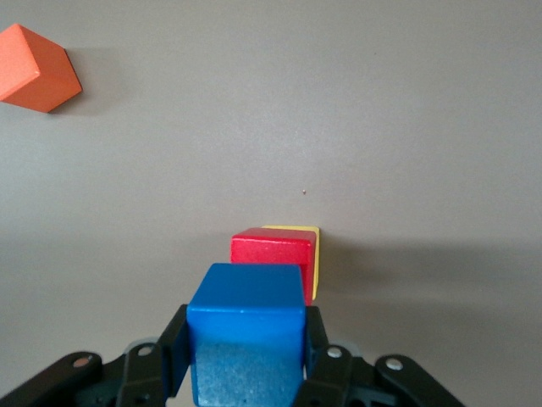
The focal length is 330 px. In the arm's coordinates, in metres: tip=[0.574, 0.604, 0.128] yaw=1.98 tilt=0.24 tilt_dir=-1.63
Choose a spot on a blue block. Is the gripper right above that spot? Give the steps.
Blue block: at (246, 327)
Spot straight below the gripper: (251, 324)
Error right in the image ≈ 0.004 m
Error up in the image ≈ 0.008 m
Image right, in the arm's axes = (cos(yaw), sin(yaw)) = (cos(1.98), sin(1.98)) = (-0.398, 0.917)
Image up, in the arm's axes = (-sin(yaw), cos(yaw)) = (-0.917, -0.398)
Move = error right * image right + error up * image up = 0.004 * (-0.398, 0.917) + 0.008 * (-0.917, -0.398) = (-0.009, 0.000) m
Target = tip + move = (0.574, 0.604) + (-0.009, 0.000) = (0.565, 0.604) m
Distance to move = sqrt((-0.009)^2 + 0.000^2) = 0.009 m
Lined up (within 0.02 m)? 0.009 < 0.02, so yes
